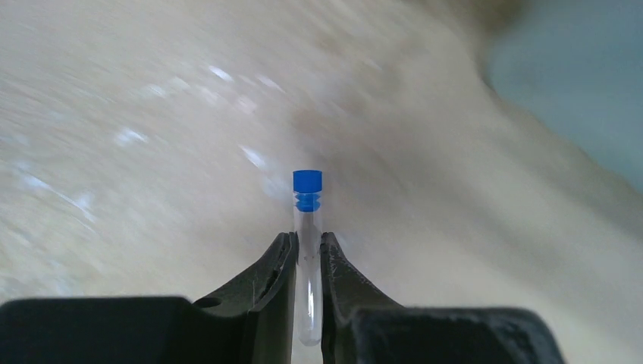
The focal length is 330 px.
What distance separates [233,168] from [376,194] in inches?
2.83

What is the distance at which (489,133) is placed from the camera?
0.17 m

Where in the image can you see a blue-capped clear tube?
(307, 220)

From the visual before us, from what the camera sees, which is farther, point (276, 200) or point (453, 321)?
point (276, 200)

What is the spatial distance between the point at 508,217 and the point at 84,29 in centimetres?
22.5

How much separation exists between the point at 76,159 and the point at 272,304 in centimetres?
13.6

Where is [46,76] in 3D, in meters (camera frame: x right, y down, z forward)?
(-0.124, -0.048, 0.143)

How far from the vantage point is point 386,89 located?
0.16 m

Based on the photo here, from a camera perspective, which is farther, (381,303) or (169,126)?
(169,126)

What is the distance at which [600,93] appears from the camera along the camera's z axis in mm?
101

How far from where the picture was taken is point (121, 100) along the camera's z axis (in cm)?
14.7

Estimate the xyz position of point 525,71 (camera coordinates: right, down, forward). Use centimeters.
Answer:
(7.6, -4.3, 12.3)

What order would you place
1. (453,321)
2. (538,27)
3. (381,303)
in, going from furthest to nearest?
1. (538,27)
2. (381,303)
3. (453,321)

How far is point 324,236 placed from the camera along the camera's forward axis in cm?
13.7

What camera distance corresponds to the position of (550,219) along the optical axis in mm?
179

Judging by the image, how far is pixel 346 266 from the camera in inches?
3.95

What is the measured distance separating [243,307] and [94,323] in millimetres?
39

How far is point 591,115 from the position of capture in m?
0.12
